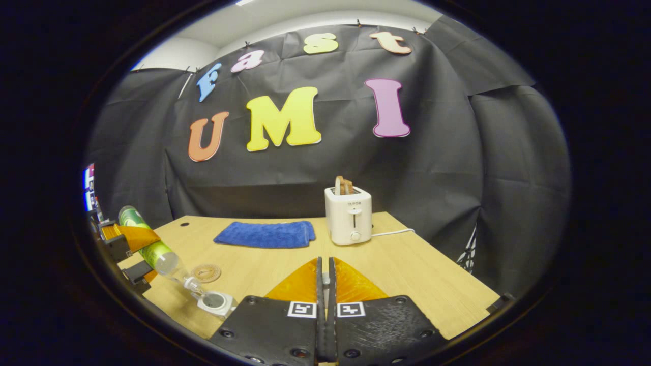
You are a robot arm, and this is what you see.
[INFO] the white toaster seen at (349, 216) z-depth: 0.443 metres
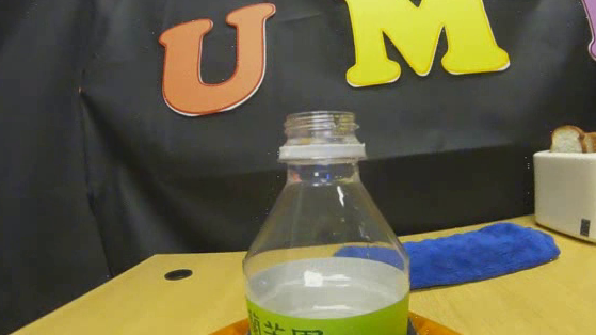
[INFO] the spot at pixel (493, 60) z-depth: 0.518 metres
